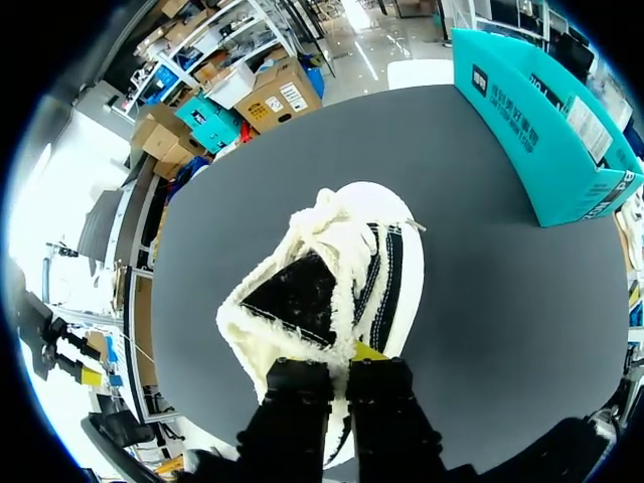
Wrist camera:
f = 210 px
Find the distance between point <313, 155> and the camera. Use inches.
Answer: The depth of point <313, 155> is 13.7 in.
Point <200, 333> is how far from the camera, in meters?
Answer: Point <200, 333> sits 0.344 m from the camera.
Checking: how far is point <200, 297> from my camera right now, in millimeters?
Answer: The depth of point <200, 297> is 366 mm.
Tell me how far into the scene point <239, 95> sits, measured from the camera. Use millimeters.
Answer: Looking through the camera, point <239, 95> is about 1011 mm away.
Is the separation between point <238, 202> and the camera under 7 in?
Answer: nope
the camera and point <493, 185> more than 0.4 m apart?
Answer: nope
